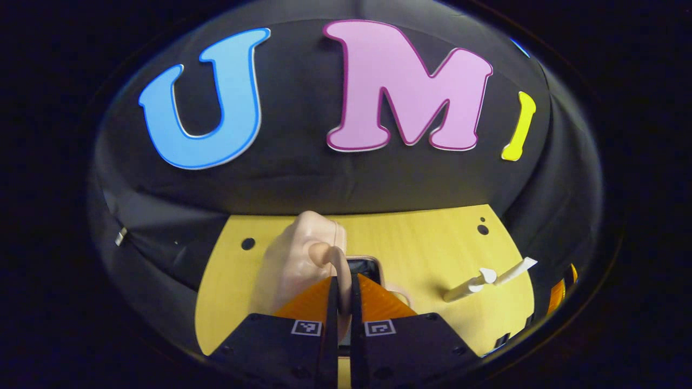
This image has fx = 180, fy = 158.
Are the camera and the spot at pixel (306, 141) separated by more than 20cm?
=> yep
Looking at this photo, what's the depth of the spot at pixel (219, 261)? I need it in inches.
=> 16.5in
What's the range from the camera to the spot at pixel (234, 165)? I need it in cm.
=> 31.6cm
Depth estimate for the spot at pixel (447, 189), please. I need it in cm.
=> 47.0cm
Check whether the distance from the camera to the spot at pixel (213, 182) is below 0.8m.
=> yep
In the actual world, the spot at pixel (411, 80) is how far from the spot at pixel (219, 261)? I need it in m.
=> 0.736m
